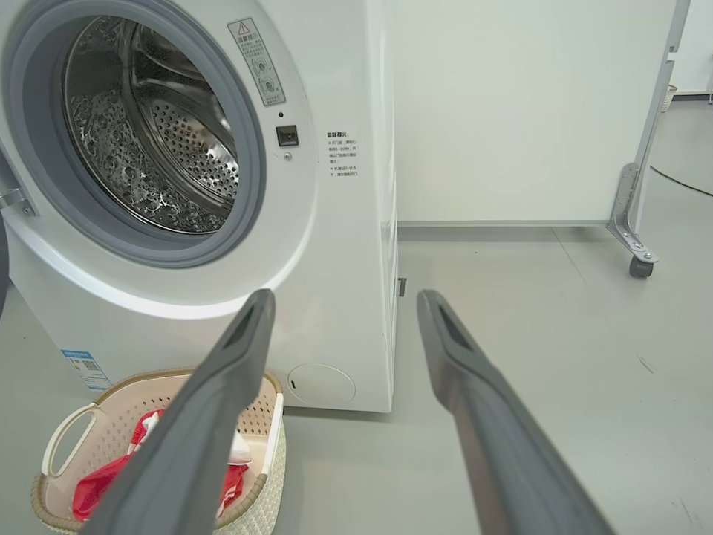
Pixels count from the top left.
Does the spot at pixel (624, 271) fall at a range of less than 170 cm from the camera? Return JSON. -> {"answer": true}
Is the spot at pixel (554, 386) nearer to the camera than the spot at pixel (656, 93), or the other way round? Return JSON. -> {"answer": "spot at pixel (554, 386)"}
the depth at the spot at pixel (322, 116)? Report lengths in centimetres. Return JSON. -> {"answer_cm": 33.4}
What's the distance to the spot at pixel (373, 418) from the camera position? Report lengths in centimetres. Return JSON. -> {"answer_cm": 59.2}
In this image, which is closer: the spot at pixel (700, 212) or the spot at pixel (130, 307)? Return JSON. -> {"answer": "spot at pixel (130, 307)"}
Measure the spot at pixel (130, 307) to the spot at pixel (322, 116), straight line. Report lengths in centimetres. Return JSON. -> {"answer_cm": 38.9}
